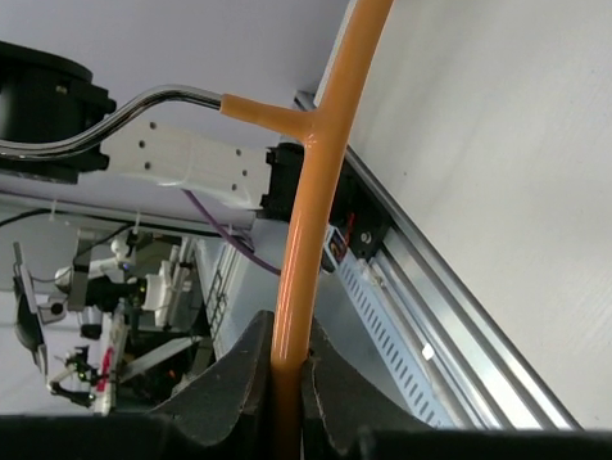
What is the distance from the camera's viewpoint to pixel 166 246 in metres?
1.64

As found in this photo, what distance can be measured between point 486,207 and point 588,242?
102 millimetres

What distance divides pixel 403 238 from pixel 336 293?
0.15 metres

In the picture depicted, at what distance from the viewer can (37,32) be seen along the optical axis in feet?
2.38

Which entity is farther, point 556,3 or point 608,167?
point 556,3

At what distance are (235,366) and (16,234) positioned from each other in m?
0.93

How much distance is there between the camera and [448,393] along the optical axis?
444mm

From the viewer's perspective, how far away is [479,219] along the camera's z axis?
1.455 feet

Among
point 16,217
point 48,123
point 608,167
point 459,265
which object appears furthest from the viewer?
point 16,217

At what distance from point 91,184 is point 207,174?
0.42 m

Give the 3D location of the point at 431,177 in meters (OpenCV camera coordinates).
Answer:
(0.127, -0.052, 0.513)

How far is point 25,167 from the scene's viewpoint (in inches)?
14.43

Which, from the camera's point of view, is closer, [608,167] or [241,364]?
[241,364]

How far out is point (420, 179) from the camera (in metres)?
0.53

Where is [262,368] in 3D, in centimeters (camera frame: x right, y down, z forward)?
(-0.9, 2.8, 10.0)

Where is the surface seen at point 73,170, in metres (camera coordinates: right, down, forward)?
(-0.182, -0.047, 0.392)

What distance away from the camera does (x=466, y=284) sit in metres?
0.45

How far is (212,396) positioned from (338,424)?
0.079 ft

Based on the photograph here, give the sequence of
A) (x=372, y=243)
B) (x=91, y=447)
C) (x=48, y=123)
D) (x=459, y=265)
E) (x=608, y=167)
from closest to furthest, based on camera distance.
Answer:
(x=91, y=447) < (x=608, y=167) < (x=48, y=123) < (x=459, y=265) < (x=372, y=243)

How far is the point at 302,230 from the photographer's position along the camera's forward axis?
104 millimetres

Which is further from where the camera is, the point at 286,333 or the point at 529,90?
the point at 529,90

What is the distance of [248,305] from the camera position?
972mm

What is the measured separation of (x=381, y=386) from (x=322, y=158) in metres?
0.48
